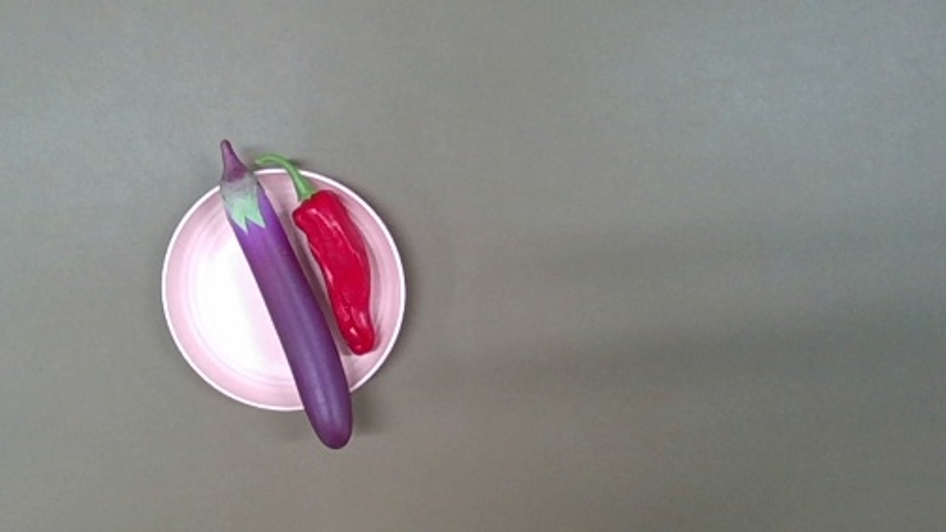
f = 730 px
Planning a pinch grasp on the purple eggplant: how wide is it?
3.6 centimetres.

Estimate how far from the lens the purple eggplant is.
55.8 centimetres.

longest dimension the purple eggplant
25.1 centimetres.

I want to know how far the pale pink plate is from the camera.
61.0 centimetres.

